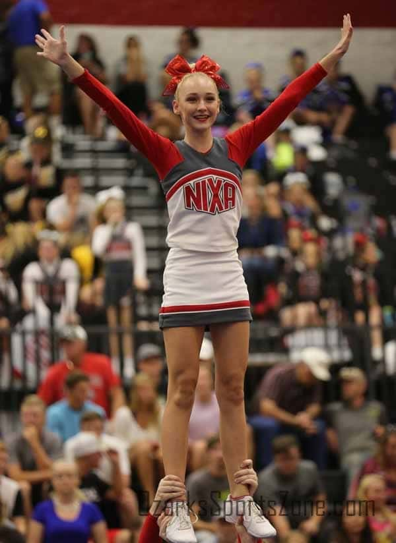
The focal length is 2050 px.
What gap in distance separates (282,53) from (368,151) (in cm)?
406

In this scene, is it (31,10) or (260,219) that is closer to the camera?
(31,10)

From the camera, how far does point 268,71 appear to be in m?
22.3

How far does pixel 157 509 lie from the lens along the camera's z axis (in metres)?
8.59

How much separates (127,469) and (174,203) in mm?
6237

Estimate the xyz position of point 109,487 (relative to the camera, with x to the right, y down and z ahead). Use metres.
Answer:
(-0.60, 1.46, 13.81)

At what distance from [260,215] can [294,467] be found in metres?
4.99

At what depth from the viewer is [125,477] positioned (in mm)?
14103

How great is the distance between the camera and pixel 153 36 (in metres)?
21.5

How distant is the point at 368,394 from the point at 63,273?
8.96ft

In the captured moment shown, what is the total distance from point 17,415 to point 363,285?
339cm

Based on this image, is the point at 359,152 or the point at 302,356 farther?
the point at 359,152

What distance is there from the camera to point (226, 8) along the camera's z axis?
1079cm

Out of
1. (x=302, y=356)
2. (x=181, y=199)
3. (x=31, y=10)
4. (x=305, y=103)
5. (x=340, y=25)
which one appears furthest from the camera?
(x=305, y=103)

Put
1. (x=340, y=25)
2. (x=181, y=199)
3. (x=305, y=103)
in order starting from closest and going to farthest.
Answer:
(x=181, y=199)
(x=340, y=25)
(x=305, y=103)

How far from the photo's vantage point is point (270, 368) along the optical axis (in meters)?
16.8

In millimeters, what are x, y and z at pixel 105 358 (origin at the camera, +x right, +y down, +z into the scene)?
(-709, 673, 15755)

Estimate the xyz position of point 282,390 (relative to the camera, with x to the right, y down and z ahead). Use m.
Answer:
(0.66, 0.93, 15.96)

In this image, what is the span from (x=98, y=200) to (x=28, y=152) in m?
1.70

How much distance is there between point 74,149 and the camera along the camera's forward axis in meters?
22.6

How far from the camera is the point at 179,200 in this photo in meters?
8.45

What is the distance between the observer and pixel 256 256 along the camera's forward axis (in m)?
18.3

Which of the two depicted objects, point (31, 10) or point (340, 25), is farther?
point (31, 10)
